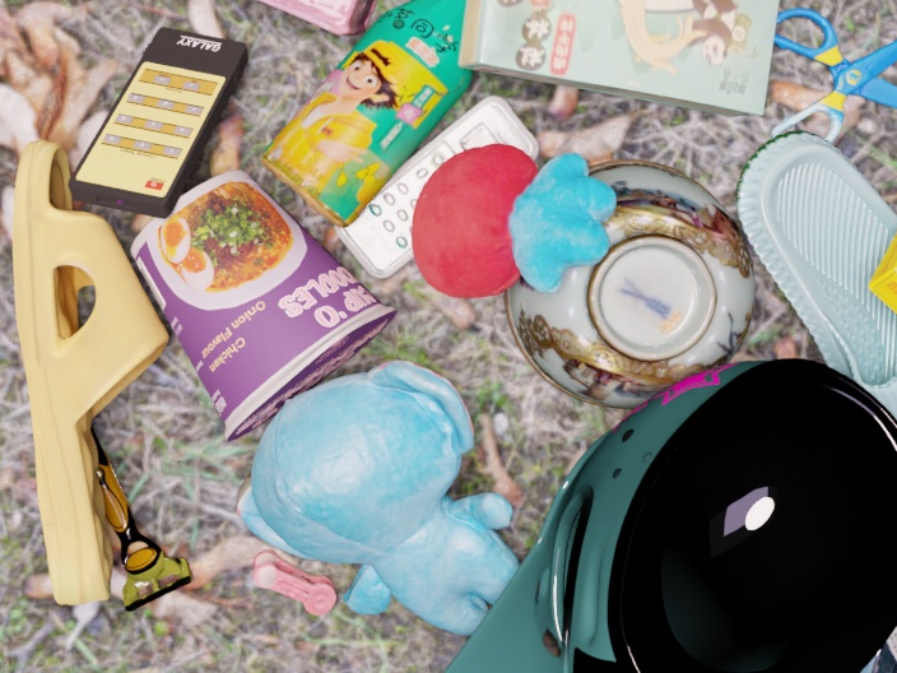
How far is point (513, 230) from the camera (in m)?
0.644
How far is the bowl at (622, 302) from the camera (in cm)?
70.4
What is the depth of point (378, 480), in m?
0.632
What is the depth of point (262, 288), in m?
0.618
